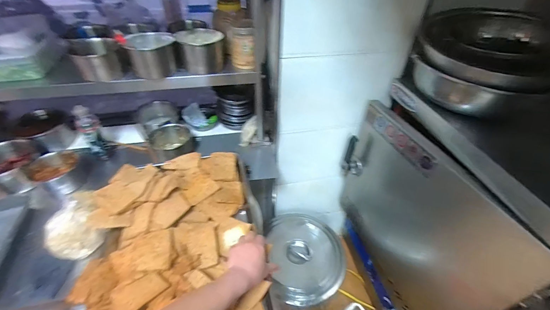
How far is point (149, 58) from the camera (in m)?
0.817
